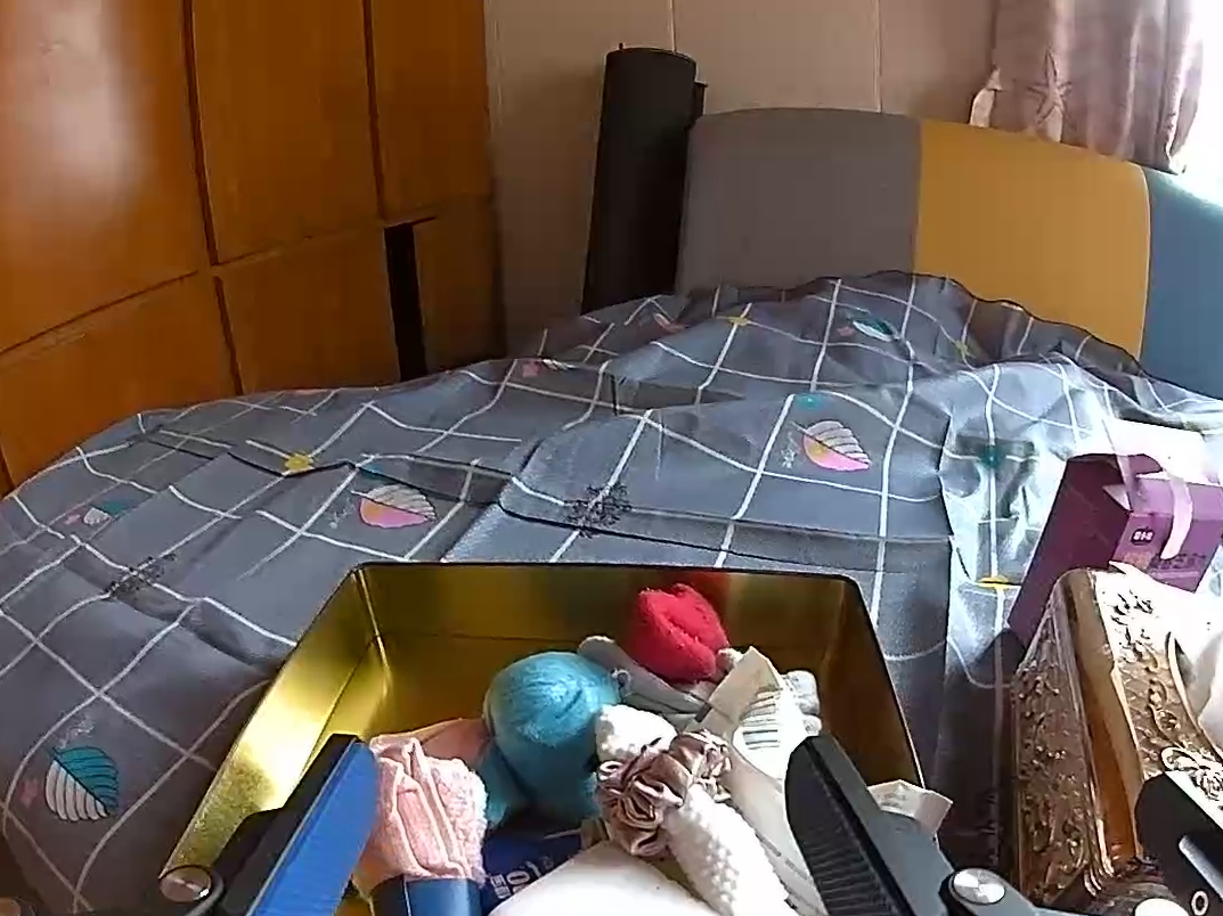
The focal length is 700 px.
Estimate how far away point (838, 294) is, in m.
0.831
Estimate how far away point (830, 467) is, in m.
0.570
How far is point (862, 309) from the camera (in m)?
0.807
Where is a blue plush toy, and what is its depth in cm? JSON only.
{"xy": [540, 705], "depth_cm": 26.5}
